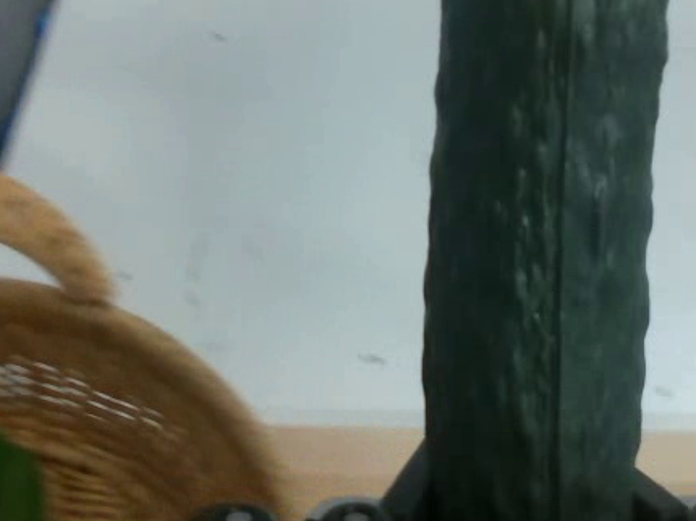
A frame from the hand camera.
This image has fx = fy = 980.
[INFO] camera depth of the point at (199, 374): 12.4 inches
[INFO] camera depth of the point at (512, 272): 5.1 inches
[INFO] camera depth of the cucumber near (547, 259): 5.1 inches
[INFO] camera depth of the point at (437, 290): 5.4 inches
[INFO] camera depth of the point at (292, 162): 17.8 inches
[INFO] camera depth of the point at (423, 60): 18.6 inches
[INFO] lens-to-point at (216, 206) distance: 17.6 inches
